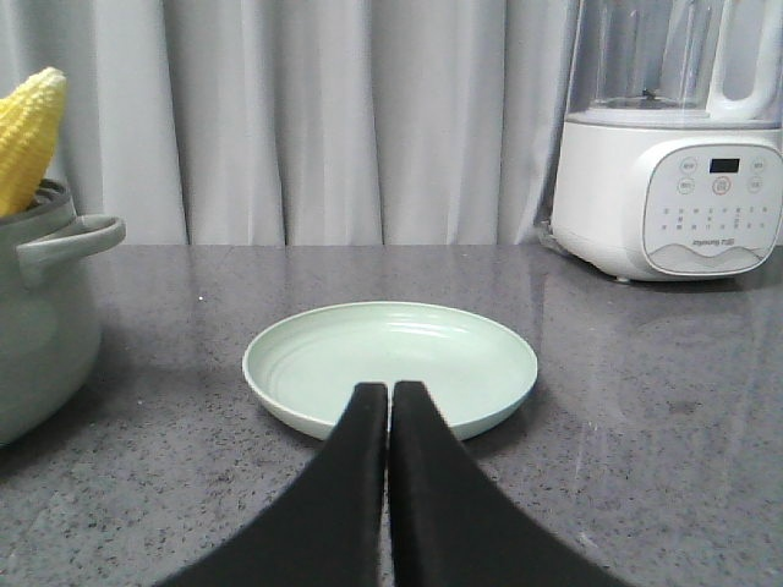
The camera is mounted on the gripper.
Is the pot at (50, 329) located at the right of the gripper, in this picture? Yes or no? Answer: no
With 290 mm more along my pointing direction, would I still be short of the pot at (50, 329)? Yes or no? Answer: no
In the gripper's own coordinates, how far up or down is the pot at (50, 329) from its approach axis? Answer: 78 mm down
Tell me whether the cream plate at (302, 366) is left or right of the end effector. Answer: left
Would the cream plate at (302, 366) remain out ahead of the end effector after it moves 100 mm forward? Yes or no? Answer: yes
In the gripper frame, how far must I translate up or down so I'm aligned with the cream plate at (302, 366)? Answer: 141 mm down
